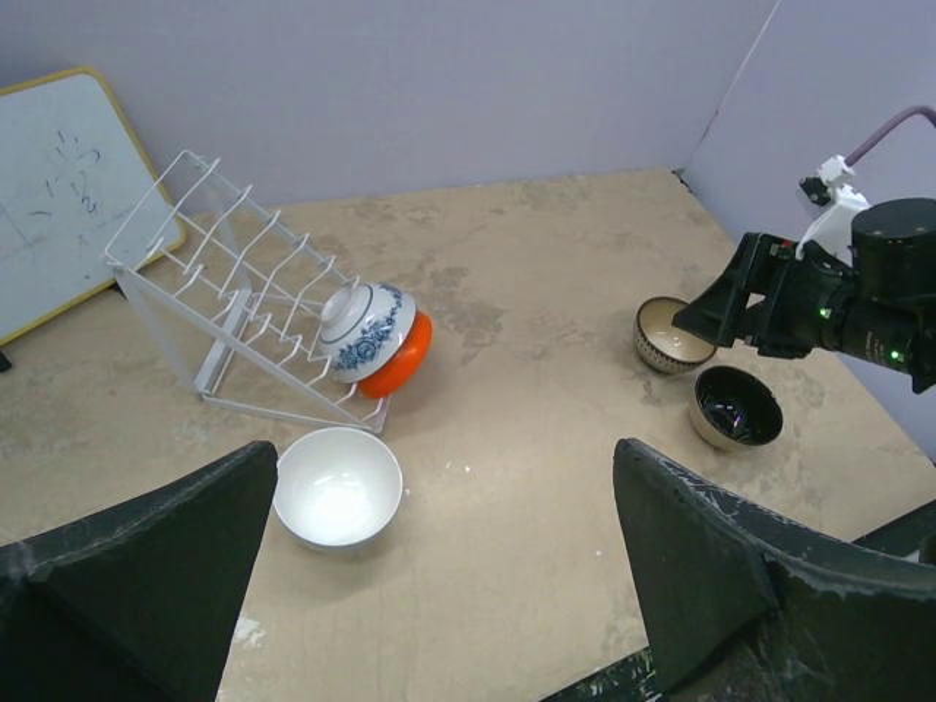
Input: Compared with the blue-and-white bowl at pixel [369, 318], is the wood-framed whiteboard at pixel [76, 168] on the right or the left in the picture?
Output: Left
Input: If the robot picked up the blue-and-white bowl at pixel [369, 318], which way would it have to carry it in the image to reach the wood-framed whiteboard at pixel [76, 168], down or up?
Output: Up
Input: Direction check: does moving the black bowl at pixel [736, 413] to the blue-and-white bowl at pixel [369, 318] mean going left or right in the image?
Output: Left
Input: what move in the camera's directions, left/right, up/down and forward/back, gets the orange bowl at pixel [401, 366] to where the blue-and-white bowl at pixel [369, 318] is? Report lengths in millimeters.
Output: Left 29mm, up 48mm and back 18mm
